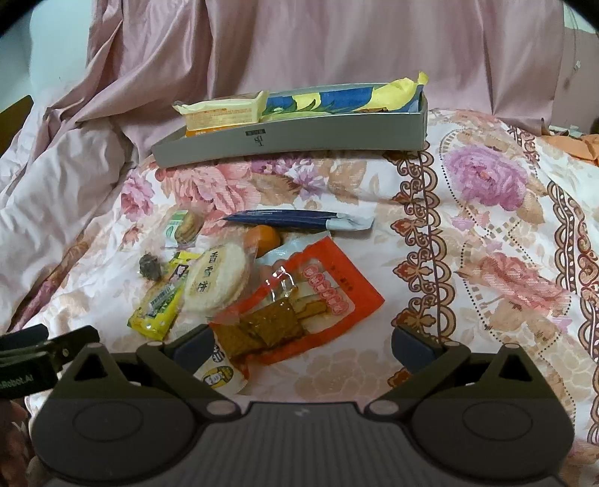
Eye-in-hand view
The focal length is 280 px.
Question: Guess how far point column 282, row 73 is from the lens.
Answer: Approx. 50.2 cm.

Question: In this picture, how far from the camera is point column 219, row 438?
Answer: Approx. 4.4 cm.

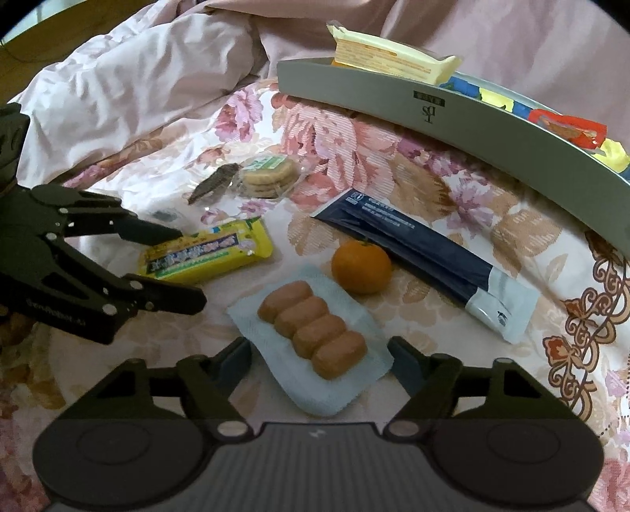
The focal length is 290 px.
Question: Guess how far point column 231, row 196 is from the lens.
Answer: Approx. 25.7 cm.

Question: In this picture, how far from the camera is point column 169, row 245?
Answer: Approx. 19.8 cm.

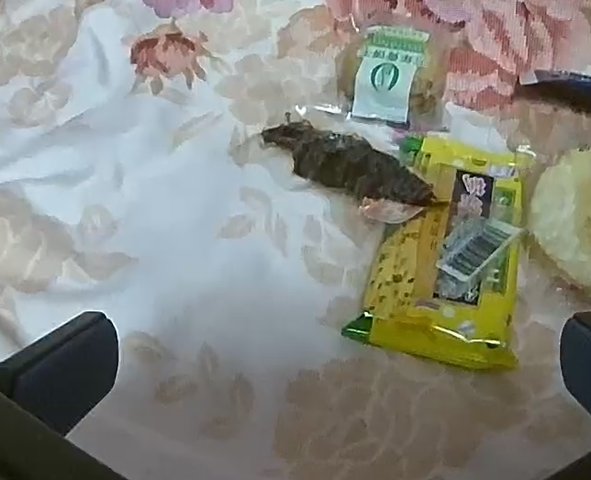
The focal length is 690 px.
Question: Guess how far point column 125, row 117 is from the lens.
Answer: Approx. 25.1 cm.

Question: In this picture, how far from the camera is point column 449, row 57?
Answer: Approx. 26.2 cm.

